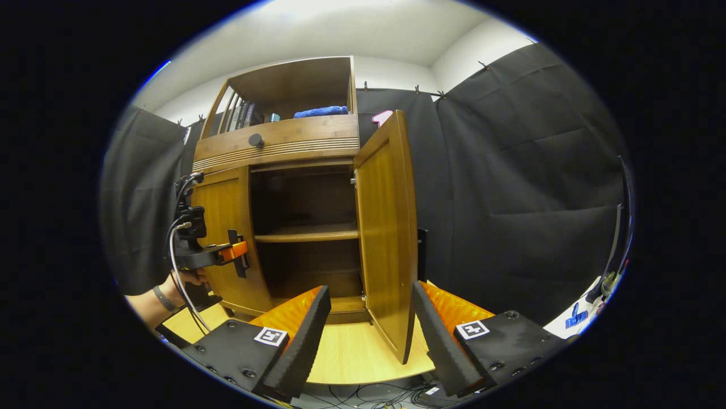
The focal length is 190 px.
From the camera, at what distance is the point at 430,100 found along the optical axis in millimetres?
1049

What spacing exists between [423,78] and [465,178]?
162.4cm

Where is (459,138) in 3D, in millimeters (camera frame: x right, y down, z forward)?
(597, -502, 946)

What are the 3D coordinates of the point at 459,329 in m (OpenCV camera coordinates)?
(0.048, 0.069, 0.062)

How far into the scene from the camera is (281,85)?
1.974ft

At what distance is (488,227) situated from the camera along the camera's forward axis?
31.25 inches

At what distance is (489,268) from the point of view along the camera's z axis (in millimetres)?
758

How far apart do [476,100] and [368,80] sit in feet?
2.599

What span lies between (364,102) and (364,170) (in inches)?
36.79

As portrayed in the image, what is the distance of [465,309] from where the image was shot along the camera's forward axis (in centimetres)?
8.6

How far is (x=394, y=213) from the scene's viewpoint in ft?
0.758

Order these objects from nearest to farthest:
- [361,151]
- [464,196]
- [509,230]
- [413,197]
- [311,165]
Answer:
[413,197] < [361,151] < [311,165] < [509,230] < [464,196]

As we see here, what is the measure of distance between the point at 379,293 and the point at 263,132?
573 millimetres

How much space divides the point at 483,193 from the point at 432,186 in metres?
0.321

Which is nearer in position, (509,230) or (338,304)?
(338,304)

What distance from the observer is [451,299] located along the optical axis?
0.104m

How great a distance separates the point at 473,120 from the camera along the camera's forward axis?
80.1 cm

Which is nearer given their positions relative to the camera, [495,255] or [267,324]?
[267,324]

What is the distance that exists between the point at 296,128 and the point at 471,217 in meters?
0.991

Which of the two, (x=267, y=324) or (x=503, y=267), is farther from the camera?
(x=503, y=267)

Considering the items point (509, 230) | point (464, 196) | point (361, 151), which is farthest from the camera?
point (464, 196)

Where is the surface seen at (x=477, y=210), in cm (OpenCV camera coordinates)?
(63.6, 0.8, 87.0)

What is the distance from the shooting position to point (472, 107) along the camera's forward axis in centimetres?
77.7
